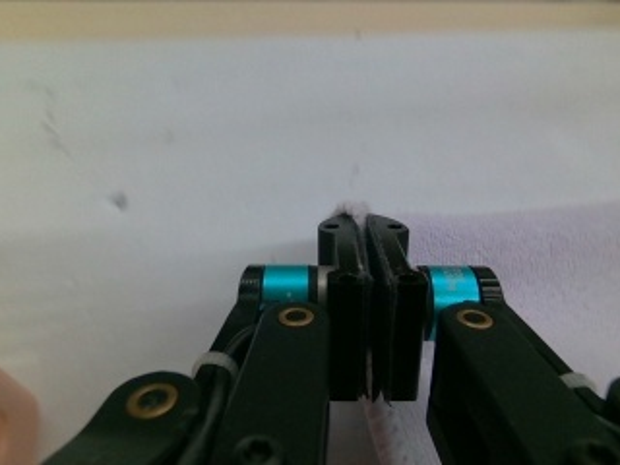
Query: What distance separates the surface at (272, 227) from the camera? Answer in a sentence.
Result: Along the camera's viewing axis, the surface at (272, 227) is 0.141 meters out.
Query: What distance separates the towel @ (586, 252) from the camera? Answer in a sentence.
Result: Along the camera's viewing axis, the towel @ (586, 252) is 0.154 meters out.
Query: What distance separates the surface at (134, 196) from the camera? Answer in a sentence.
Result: Along the camera's viewing axis, the surface at (134, 196) is 0.141 meters out.
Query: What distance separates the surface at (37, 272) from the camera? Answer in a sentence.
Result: Along the camera's viewing axis, the surface at (37, 272) is 0.121 meters out.
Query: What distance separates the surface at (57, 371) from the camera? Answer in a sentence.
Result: Along the camera's viewing axis, the surface at (57, 371) is 0.107 meters out.
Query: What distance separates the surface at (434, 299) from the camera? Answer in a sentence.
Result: Along the camera's viewing axis, the surface at (434, 299) is 0.080 meters out.
